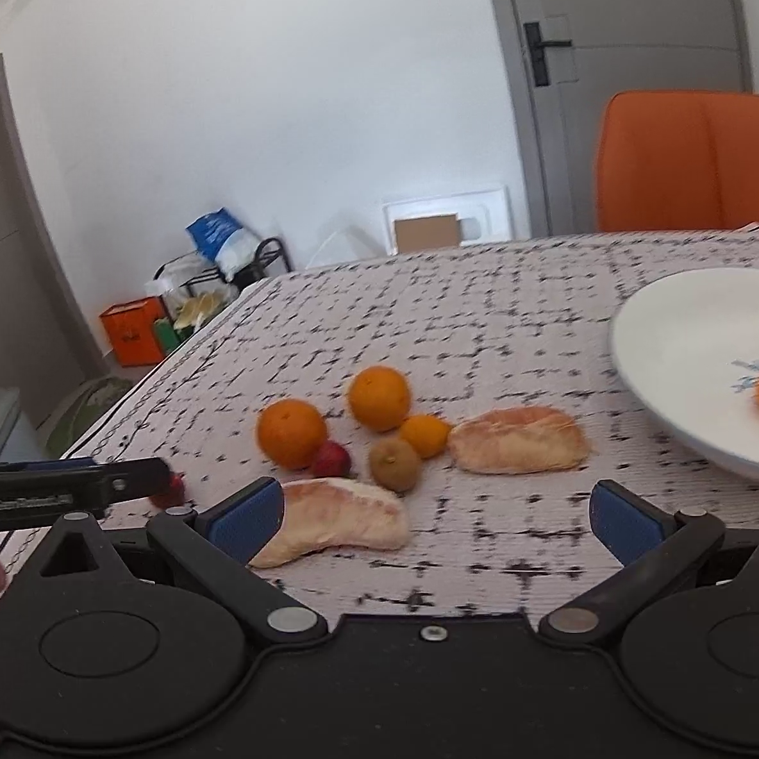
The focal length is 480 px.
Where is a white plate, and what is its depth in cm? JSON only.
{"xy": [696, 339], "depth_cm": 27.7}
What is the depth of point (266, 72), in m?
1.52
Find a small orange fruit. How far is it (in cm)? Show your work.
Position in the image: (425, 434)
Edges: (411, 416), (444, 449)
Size in pixels = sqrt((444 - 411)^2 + (449 - 416)^2) = 47 px
Real size: about 2.5 cm
Depth = focal length * real size / size in pixels = 480 * 2.5 / 47 = 25.5 cm
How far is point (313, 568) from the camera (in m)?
0.20
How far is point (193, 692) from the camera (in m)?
0.04
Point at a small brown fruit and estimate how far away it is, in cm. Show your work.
Position in the image: (393, 463)
Edges: (368, 459), (420, 469)
Size in pixels = sqrt((420 - 368)^2 + (469 - 459)^2) = 53 px
Real size: about 2.6 cm
Depth = focal length * real size / size in pixels = 480 * 2.6 / 53 = 23.5 cm
